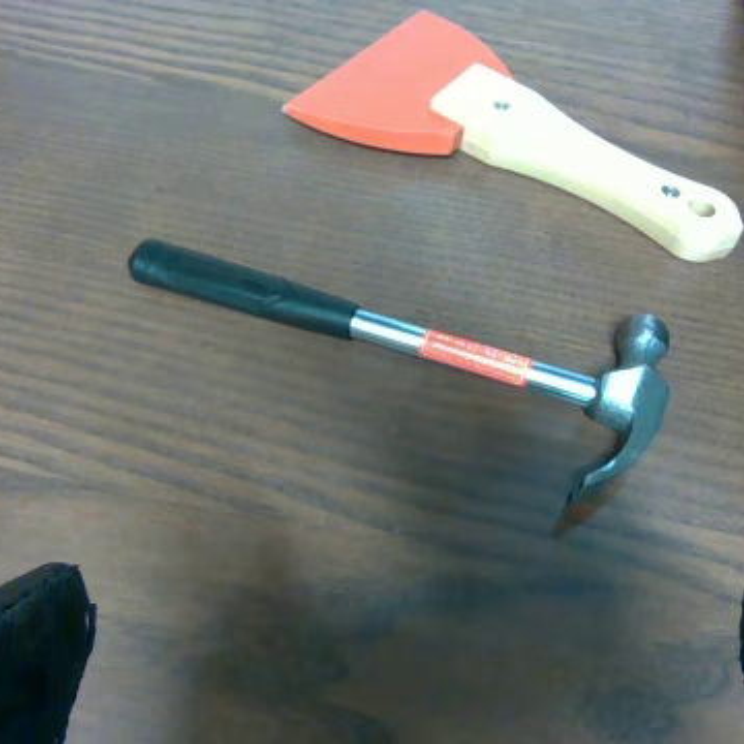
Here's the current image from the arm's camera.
Give the lateral move that would center the gripper on the hammer at 625,399. right 62 mm
tcp to the hammer at 625,399 along the approach axis, how far 108 mm
